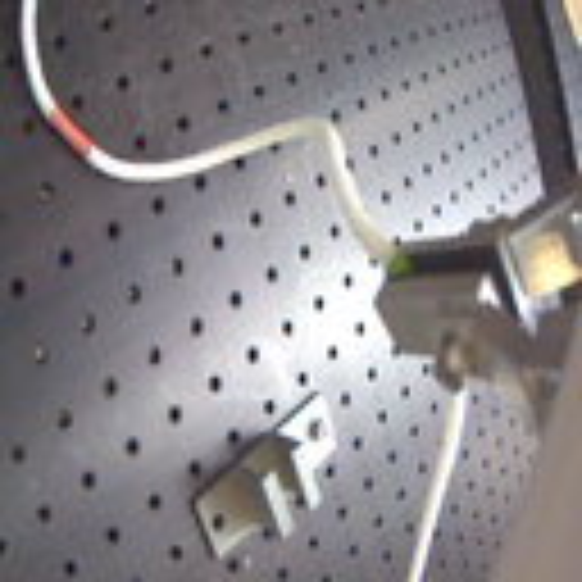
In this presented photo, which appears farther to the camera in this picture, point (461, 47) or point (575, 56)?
point (575, 56)

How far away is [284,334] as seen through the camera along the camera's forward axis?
0.273m

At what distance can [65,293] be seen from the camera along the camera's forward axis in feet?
0.659

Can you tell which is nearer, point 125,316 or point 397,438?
point 125,316

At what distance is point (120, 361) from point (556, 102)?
597 mm

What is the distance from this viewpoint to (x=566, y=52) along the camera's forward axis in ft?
1.778

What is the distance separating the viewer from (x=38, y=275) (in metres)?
0.193

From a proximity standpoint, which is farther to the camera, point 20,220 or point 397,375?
point 397,375

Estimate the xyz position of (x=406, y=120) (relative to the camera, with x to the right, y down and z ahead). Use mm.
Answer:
(80, -94, 330)

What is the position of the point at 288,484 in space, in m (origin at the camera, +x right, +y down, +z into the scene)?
(-0.004, 0.078, 0.254)

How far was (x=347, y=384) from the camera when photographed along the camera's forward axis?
298 mm

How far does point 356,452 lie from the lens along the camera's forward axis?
0.303 m

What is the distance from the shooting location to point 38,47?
19.0cm

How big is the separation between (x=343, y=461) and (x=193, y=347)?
11.7cm

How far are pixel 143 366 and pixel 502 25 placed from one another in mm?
410

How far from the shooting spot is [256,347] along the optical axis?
26.1 centimetres
